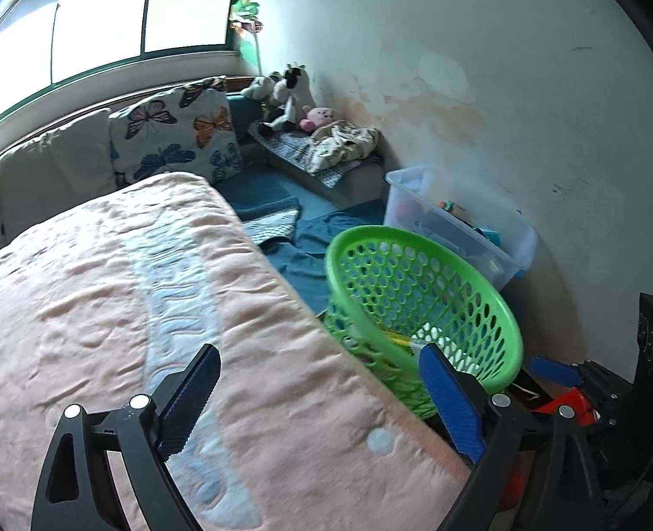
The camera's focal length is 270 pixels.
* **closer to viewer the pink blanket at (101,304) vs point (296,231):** The pink blanket at (101,304).
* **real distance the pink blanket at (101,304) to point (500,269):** 74.4 cm.
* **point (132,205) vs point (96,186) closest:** Point (132,205).
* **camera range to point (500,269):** 54.7 cm.
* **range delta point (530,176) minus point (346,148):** -27.6 cm.
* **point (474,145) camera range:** 72.2 cm.
